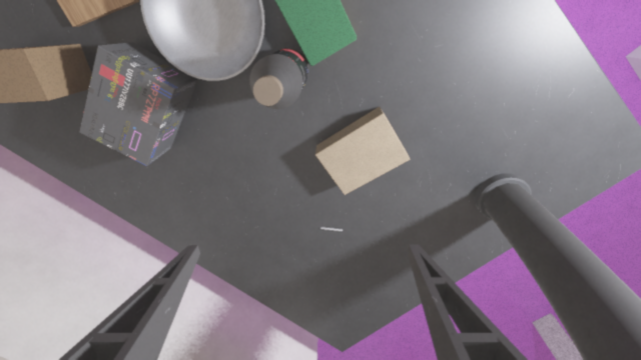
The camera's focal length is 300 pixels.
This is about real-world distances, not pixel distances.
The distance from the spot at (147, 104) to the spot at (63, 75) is 13.6 cm.
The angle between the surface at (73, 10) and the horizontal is 0°.
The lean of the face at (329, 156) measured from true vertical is 90°.
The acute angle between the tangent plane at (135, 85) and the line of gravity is 90°.
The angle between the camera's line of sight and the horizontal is 62°.
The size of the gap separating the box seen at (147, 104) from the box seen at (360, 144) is 21.9 cm.
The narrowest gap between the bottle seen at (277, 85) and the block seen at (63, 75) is 28.7 cm.
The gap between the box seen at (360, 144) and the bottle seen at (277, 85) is 9.5 cm.
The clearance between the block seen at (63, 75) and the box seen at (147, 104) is 3.5 cm.
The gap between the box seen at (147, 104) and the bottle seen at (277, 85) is 11.6 cm.
